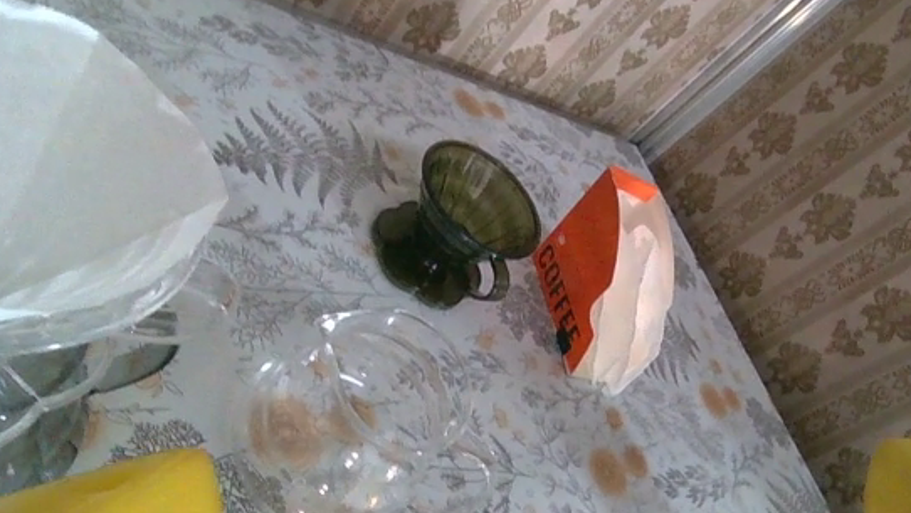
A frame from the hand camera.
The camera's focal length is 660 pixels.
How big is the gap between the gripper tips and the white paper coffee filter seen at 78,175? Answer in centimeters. 19.0 cm
